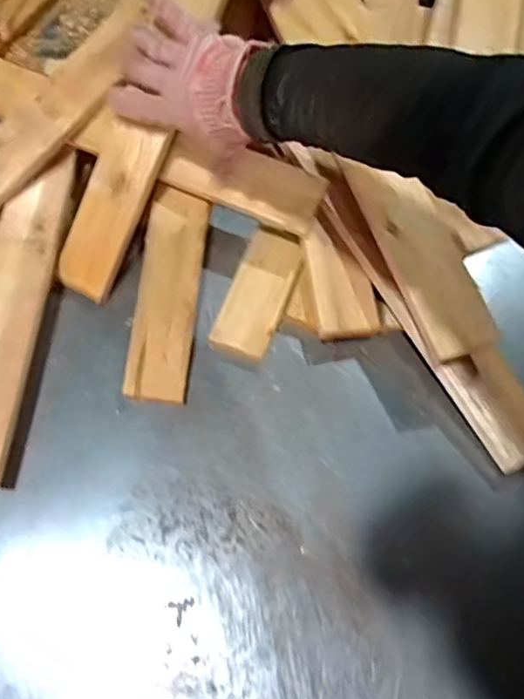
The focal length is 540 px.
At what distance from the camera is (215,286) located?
1.932 ft

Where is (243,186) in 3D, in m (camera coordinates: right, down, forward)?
(-0.021, -0.164, 0.581)

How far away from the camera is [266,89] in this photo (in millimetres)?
417

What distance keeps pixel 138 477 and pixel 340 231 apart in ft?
1.060

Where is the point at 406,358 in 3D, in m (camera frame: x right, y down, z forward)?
(0.146, 0.012, 0.566)

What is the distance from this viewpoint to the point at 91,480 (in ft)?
1.627

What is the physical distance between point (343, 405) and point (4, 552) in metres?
0.347

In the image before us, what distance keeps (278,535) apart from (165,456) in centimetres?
13.1

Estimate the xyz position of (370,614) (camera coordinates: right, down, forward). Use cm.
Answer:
(9.3, 22.9, 45.4)

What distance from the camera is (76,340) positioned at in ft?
1.818

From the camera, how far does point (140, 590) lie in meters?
0.456

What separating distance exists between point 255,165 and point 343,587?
42.1cm

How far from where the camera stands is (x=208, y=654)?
437mm

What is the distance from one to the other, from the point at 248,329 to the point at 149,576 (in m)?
0.257

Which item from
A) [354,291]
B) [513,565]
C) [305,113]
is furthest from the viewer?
[354,291]

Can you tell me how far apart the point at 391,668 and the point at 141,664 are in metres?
0.209

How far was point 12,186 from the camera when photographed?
22.38 inches

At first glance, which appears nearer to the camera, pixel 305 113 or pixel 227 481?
pixel 305 113

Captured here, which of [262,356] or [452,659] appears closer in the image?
[452,659]

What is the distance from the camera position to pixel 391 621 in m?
0.452

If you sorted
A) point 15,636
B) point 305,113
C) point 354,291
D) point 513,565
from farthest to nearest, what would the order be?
point 354,291
point 513,565
point 15,636
point 305,113

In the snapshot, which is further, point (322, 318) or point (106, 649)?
point (322, 318)

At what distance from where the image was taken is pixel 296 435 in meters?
0.525
